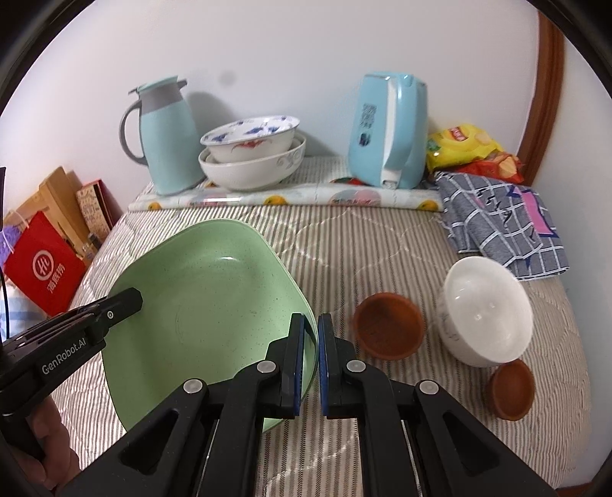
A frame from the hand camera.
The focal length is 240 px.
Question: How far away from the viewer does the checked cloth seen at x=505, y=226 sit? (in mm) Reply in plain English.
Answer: The estimated depth of the checked cloth seen at x=505, y=226 from the camera is 280mm.

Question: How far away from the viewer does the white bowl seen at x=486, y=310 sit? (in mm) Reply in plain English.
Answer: The estimated depth of the white bowl seen at x=486, y=310 from the camera is 214mm.

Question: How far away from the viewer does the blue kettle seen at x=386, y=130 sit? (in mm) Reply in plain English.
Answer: The estimated depth of the blue kettle seen at x=386, y=130 from the camera is 305mm.

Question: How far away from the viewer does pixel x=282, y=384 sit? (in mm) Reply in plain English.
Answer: The estimated depth of pixel x=282, y=384 from the camera is 72mm.

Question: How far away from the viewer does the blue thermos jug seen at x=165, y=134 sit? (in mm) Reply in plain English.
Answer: The estimated depth of the blue thermos jug seen at x=165, y=134 from the camera is 324mm.

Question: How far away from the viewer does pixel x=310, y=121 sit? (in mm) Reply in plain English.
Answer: The estimated depth of pixel x=310, y=121 from the camera is 437mm.

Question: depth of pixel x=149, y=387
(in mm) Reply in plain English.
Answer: Pixel x=149, y=387 lies at roughly 119mm from the camera.

